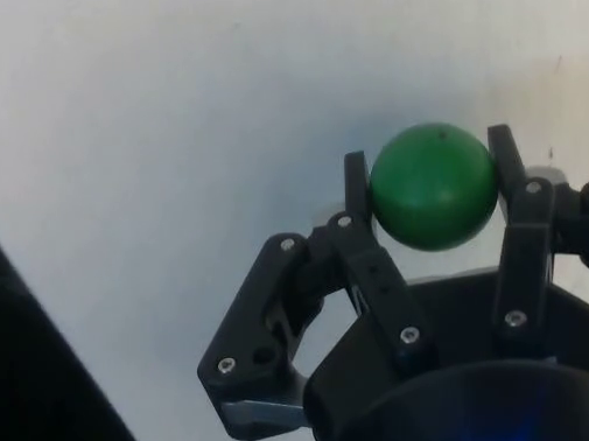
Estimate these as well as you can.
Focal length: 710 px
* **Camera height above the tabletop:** 11 inches
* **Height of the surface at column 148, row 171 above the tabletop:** 0 inches
